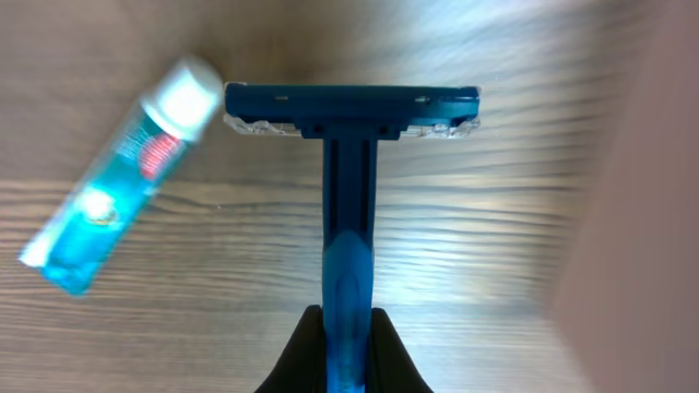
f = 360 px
The width across the white cap works out to 0.03 m.
